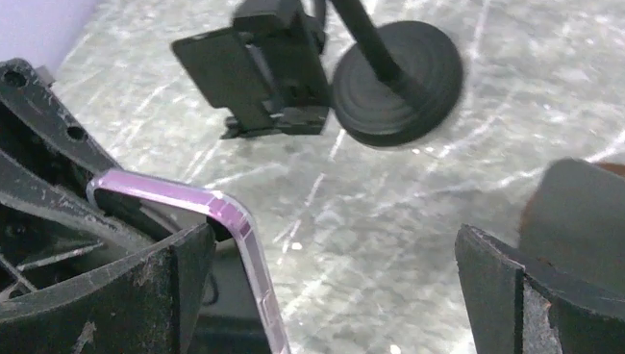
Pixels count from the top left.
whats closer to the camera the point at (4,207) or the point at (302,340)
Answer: point at (4,207)
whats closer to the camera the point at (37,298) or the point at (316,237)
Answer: point at (37,298)
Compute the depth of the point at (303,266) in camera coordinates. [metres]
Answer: 0.331
